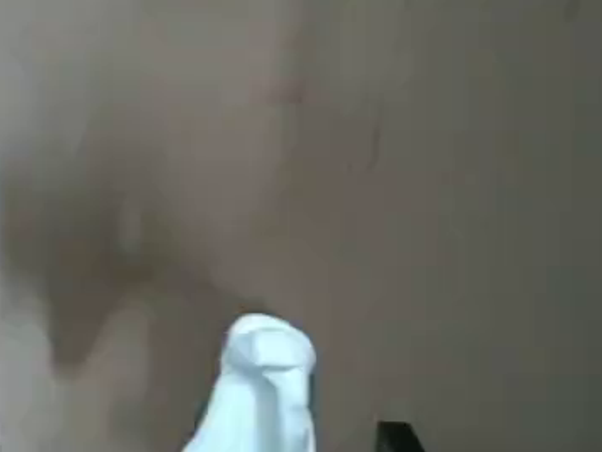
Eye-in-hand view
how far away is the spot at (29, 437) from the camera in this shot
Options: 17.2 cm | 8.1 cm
17.2 cm
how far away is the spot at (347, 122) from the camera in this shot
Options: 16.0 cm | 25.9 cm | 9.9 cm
16.0 cm
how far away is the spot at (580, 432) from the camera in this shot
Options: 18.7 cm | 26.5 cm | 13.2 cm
18.7 cm
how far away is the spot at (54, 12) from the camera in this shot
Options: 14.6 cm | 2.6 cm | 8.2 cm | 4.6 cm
14.6 cm
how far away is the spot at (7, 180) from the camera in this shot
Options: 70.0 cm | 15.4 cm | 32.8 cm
15.4 cm
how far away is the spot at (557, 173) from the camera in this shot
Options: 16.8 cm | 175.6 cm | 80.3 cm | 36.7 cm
16.8 cm
